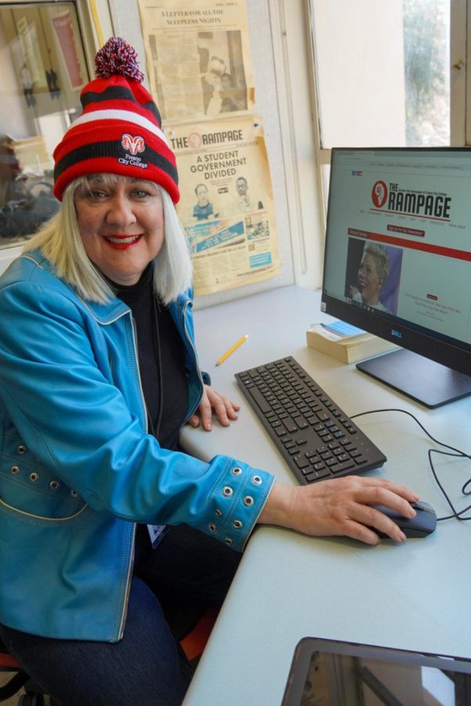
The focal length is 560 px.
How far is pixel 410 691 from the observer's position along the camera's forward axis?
45cm

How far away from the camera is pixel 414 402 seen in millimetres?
1021

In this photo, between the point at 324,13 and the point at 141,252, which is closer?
the point at 141,252

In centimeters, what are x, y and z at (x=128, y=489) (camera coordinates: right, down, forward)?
(-15, 19, 79)

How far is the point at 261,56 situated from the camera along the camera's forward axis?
1615 mm

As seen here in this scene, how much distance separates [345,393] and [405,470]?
27 centimetres

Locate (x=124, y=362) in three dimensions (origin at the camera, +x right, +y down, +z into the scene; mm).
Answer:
(-201, 16, 1004)

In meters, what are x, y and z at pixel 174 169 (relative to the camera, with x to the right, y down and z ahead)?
(-0.12, -0.36, 1.08)

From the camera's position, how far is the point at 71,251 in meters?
0.98

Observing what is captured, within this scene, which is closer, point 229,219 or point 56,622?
point 56,622

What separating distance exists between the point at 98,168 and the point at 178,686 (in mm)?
841

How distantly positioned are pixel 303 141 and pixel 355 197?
0.70 meters

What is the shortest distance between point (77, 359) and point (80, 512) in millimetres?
246

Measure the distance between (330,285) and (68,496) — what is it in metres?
0.72

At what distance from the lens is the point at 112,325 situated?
1000 mm

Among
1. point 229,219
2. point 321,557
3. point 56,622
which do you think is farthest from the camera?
point 229,219

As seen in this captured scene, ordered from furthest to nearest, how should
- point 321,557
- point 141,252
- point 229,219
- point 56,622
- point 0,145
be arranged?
point 229,219
point 0,145
point 141,252
point 56,622
point 321,557

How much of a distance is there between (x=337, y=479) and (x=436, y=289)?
1.32 feet

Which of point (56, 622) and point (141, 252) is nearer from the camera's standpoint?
point (56, 622)

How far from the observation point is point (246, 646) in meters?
0.59

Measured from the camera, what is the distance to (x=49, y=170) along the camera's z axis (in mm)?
1464

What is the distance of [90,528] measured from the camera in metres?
0.88

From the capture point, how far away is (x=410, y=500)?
2.40 feet
